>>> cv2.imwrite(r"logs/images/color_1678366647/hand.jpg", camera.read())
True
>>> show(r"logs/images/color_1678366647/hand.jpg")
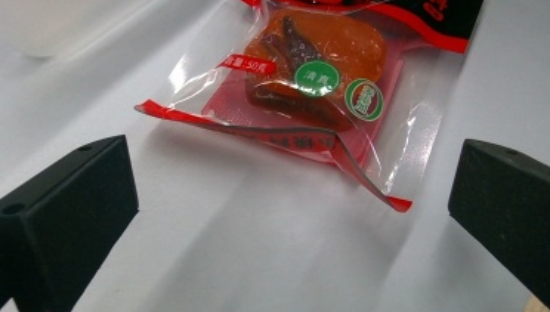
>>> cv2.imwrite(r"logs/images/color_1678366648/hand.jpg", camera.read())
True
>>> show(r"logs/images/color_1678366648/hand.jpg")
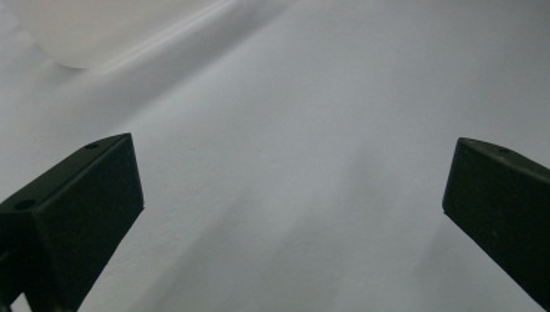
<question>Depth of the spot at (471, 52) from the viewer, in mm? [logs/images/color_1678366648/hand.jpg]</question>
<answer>184 mm</answer>
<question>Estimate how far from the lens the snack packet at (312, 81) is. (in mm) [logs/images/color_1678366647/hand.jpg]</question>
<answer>122 mm</answer>
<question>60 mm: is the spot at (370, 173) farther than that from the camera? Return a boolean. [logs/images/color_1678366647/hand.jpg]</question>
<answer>true</answer>
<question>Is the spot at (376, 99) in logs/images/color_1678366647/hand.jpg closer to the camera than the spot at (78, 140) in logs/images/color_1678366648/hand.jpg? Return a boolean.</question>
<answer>true</answer>
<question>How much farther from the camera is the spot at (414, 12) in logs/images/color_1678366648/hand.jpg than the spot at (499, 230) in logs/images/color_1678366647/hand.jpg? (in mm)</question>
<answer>127 mm</answer>
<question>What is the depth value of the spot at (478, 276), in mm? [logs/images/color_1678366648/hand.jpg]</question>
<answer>120 mm</answer>
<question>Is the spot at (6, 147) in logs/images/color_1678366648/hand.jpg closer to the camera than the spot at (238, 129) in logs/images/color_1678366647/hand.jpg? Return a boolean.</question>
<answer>false</answer>
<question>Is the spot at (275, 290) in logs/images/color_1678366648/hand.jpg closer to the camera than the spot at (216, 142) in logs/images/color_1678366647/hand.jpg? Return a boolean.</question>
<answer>true</answer>
